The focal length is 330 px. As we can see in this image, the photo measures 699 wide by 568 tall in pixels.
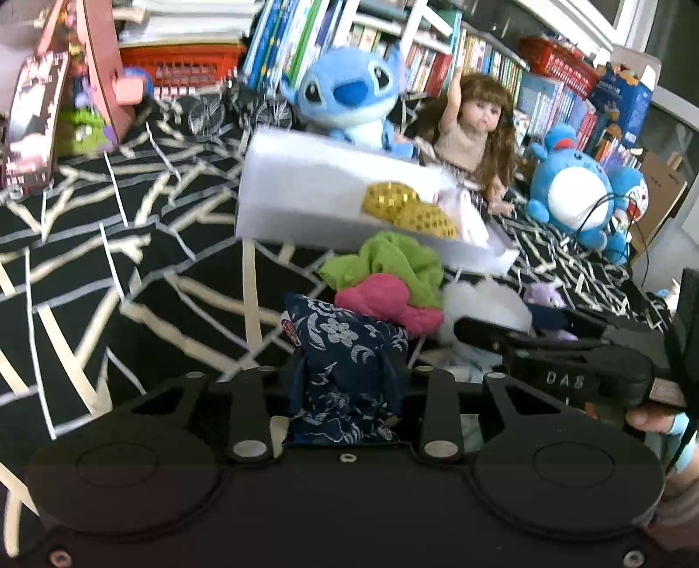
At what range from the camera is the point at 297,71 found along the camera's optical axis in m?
0.469

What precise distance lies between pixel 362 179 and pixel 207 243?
0.247 meters

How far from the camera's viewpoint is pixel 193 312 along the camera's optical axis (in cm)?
19.5

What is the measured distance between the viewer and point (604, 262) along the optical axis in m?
0.571

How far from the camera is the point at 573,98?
598mm

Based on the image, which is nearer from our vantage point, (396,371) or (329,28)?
(396,371)

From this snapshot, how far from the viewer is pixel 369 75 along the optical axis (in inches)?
15.21

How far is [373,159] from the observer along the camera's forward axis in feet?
1.530

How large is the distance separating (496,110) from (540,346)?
0.469m

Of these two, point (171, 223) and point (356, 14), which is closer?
point (171, 223)

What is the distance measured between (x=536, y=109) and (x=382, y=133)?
17.35 inches

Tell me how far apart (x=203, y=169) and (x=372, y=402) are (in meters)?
0.325

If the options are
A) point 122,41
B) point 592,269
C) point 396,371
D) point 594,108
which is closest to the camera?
point 396,371

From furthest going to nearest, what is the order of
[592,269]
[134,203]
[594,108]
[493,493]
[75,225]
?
1. [594,108]
2. [592,269]
3. [134,203]
4. [75,225]
5. [493,493]

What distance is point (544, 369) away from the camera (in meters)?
0.144

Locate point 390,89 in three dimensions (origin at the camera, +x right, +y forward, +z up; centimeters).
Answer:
(6.2, 41.5, 27.1)

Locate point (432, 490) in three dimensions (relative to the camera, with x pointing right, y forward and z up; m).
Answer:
(0.015, 0.046, -0.037)

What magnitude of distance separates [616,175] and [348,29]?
0.698 meters

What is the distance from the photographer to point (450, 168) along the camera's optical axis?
0.551 meters

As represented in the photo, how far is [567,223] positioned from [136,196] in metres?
0.730

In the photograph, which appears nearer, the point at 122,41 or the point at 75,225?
the point at 75,225

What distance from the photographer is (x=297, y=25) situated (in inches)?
16.20

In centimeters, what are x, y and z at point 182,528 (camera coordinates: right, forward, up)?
(-2.5, 3.4, -3.9)
